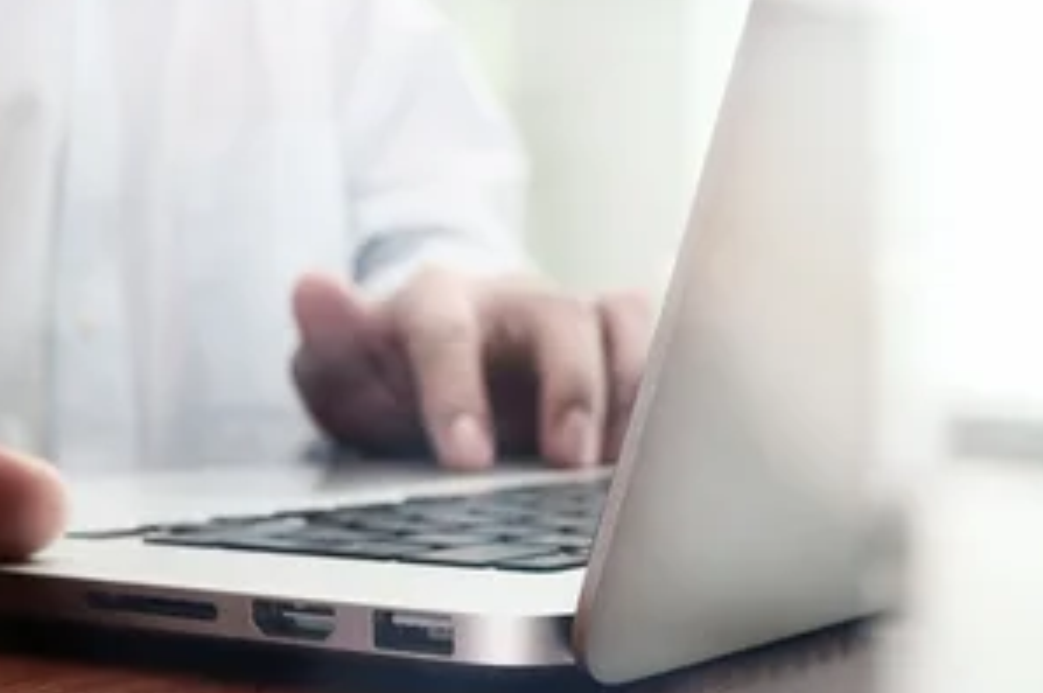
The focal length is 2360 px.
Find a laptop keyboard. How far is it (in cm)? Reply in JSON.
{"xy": [425, 530], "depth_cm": 50.2}
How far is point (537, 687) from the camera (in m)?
0.427
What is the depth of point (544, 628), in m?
0.412
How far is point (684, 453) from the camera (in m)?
0.412
